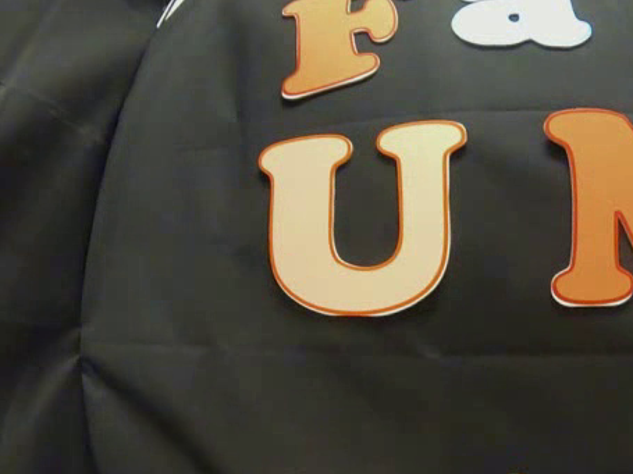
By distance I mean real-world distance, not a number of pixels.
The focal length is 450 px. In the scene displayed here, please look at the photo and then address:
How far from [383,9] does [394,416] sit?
806 millimetres

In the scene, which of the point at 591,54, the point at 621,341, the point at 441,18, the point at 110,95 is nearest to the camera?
the point at 621,341

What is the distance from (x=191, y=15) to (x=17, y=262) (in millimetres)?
678

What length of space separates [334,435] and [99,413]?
1.379 ft

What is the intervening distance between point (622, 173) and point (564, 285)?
0.202 meters

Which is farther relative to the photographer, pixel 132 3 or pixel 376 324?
pixel 132 3

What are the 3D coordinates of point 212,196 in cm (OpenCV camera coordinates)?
(-17.5, -7.9, 72.8)

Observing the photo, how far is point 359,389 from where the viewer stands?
60.0cm

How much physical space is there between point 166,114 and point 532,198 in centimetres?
65.2

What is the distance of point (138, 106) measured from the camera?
0.800 m

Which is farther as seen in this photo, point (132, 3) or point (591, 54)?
point (132, 3)

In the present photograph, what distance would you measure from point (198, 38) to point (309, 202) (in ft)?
1.676

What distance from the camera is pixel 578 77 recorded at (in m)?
0.563

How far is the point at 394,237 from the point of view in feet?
2.066

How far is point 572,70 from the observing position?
56.9cm

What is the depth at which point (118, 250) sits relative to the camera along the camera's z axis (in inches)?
28.61

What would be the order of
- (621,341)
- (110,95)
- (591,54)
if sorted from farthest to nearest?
(110,95)
(591,54)
(621,341)

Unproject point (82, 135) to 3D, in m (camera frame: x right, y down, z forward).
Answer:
(-0.430, -0.222, 0.716)

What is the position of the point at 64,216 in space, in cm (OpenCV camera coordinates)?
(-43.2, -5.6, 67.6)

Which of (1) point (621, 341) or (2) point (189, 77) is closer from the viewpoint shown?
(1) point (621, 341)

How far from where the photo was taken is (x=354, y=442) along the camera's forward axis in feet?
1.937

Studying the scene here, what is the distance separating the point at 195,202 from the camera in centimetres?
73.0

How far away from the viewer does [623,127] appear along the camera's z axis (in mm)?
511
